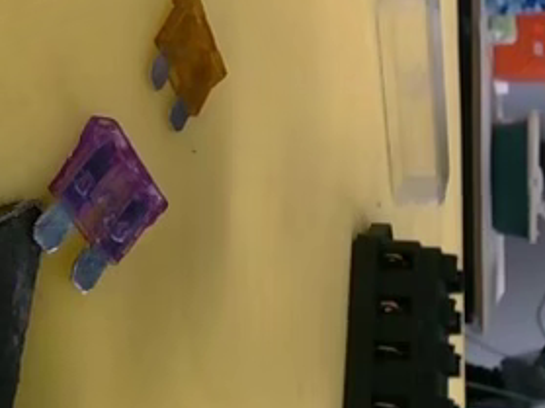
Find the depth of the spot at pixel (426, 61).
A: 63.3 cm
B: 32.4 cm
C: 16.6 cm
B: 32.4 cm
The spot at pixel (92, 82) is how far from the spot at pixel (426, 61)?
A: 10.7 cm
B: 15.9 cm
C: 23.6 cm
D: 7.2 cm
C: 23.6 cm
What's the depth of the spot at pixel (16, 86) in this frame?
A: 5.6 cm
B: 9.4 cm
B: 9.4 cm
Give an estimate of the distance between the spot at pixel (417, 151) and the spot at pixel (157, 276).
A: 12.2 cm
B: 22.7 cm
B: 22.7 cm
Which is farther out, the spot at pixel (167, 176) or the spot at pixel (409, 280)?
A: the spot at pixel (167, 176)
B: the spot at pixel (409, 280)
B: the spot at pixel (409, 280)
Camera-to-spot at pixel (417, 151) range?
A: 54.0 cm
B: 33.7 cm
B: 33.7 cm
For this image, determine the depth of the spot at pixel (92, 82).
A: 36.4 cm
B: 66.0 cm
C: 20.0 cm
D: 11.0 cm
D: 11.0 cm
